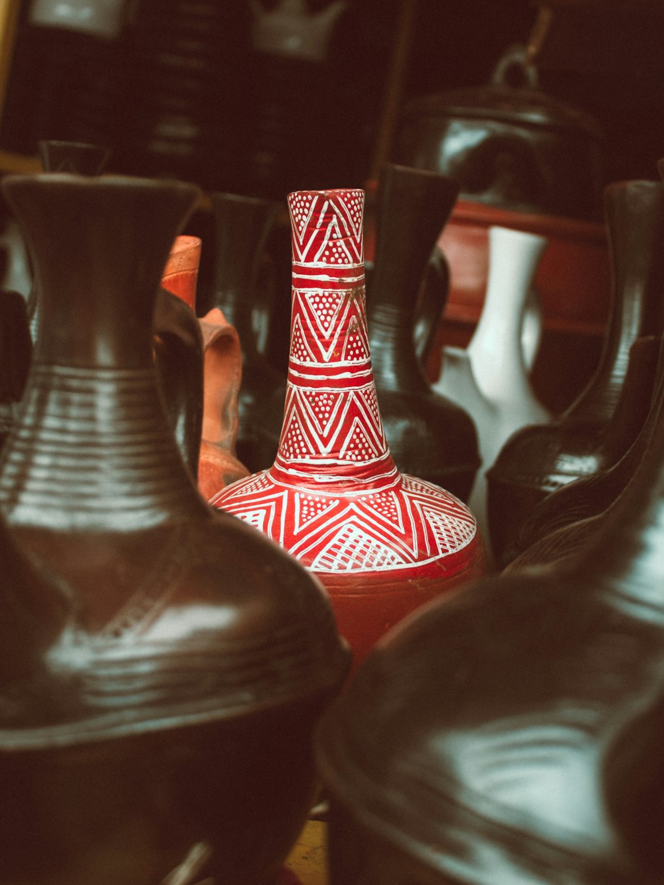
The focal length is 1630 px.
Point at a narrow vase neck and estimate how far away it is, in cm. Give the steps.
Pixel: (329, 354)
Opposite edges: (324, 192), (334, 489)
Size in the image = √((334 - 324)² + (489 - 192)²) = 297 px
Physical size ≈ 15.7 cm
Distance from the camera = focal length × physical size / size in the image = 1630 × 15.7 / 297 = 86.2 cm
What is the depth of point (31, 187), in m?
0.67
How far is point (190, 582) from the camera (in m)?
0.67
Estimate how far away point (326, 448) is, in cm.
86.3
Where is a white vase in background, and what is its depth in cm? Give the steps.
Pixel: (500, 354)
Opposite edges: (487, 534), (516, 232)
Size in the image = √((516 - 487)² + (534 - 232)²) = 303 px
Physical size ≈ 22.3 cm
Distance from the camera = focal length × physical size / size in the image = 1630 × 22.3 / 303 = 120.0 cm
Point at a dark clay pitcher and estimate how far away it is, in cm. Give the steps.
Pixel: (393, 326)
Opposite edges: (396, 167), (430, 481)
Size in the image = √((430 - 396)² + (481 - 167)²) = 316 px
Physical size ≈ 19.9 cm
Distance from the camera = focal length × physical size / size in the image = 1630 × 19.9 / 316 = 102.6 cm
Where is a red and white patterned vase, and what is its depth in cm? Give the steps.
Pixel: (348, 448)
Opposite edges: (302, 193), (384, 632)
Size in the image = √((384 - 302)² + (632 - 193)²) = 447 px
Physical size ≈ 23.3 cm
Distance from the camera = focal length × physical size / size in the image = 1630 × 23.3 / 447 = 85.0 cm
